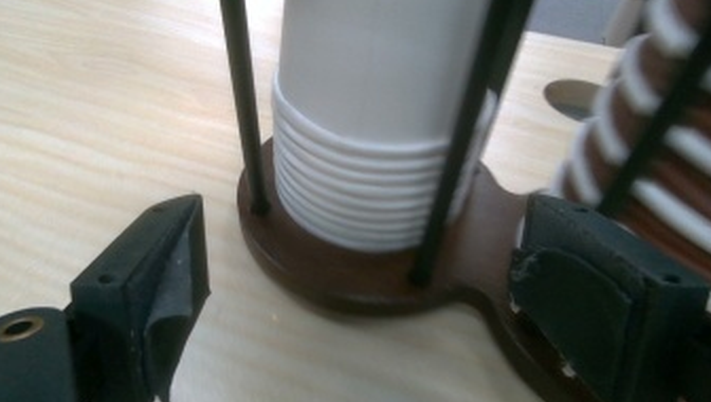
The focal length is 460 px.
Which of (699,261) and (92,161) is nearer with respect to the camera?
(699,261)

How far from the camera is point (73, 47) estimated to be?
10.76 inches

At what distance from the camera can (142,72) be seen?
25.9 centimetres

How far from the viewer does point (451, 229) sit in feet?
0.576

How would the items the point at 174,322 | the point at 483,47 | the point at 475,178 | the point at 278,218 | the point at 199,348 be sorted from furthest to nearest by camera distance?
the point at 475,178
the point at 278,218
the point at 199,348
the point at 483,47
the point at 174,322

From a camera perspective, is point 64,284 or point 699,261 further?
point 64,284

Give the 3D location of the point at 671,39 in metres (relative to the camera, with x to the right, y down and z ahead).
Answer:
(0.065, -0.034, 0.099)

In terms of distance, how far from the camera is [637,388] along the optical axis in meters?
0.072

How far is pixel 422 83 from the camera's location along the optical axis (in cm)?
12.1

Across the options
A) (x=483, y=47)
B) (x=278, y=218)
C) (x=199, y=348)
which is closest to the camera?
(x=483, y=47)

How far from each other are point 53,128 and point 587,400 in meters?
0.249

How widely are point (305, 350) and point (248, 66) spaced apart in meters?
0.090

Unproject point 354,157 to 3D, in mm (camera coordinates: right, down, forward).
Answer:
(0, -13, 135)

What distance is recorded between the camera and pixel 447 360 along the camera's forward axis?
0.152 m

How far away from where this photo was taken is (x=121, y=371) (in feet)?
0.212

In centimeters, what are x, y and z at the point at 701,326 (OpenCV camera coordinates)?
(4.9, 1.8, 7.0)

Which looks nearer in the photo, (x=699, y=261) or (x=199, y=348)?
(x=699, y=261)

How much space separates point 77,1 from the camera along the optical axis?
1.050ft

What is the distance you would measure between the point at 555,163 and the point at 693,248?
0.131m

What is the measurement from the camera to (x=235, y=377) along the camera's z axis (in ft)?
0.463

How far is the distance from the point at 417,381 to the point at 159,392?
94 millimetres

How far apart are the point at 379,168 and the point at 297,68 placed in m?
0.037
